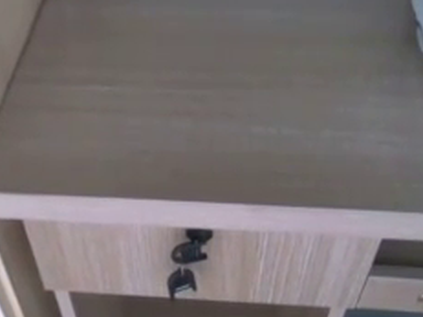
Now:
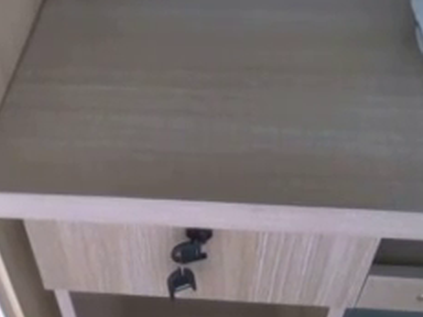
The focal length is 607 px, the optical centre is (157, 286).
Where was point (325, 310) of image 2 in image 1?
[325, 311]
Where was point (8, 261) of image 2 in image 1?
[7, 261]
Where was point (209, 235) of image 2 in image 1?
[209, 236]
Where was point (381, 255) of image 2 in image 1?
[382, 256]
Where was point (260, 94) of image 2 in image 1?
[261, 94]
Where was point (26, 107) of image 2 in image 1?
[26, 107]
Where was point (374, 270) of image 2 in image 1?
[375, 270]
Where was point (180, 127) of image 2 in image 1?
[180, 127]
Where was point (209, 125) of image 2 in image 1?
[209, 126]
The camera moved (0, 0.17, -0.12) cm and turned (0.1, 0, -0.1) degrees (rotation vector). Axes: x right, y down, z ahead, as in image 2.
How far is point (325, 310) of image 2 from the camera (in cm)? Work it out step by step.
In image 1: (325, 311)
Lens distortion: small
With the camera's turn undone = (325, 311) rotated by (-0.1, 0, 0.1) degrees = (325, 312)
Shift in y = 312 - 310 = 2 px, too small to triangulate
Depth by eye ≈ 62.5 cm
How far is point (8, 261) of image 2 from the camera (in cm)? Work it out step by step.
In image 1: (7, 261)
Lens distortion: small
With the camera's turn undone = (7, 261) rotated by (-0.1, 0, 0.1) degrees = (7, 262)
Shift in x = 7 - 8 = -1 px, too small to triangulate
Depth by eye ≈ 56.0 cm
